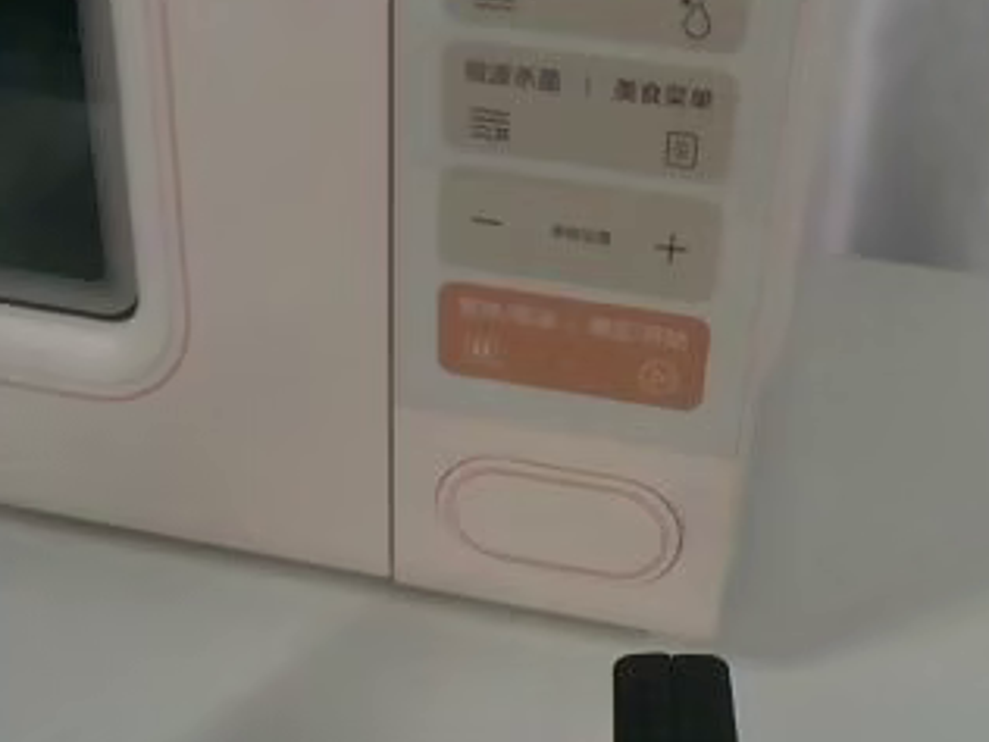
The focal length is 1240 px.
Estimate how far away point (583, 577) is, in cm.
29.3
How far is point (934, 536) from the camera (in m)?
0.359
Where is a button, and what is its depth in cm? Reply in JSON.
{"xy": [543, 518], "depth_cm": 28.7}
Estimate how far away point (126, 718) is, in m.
0.276
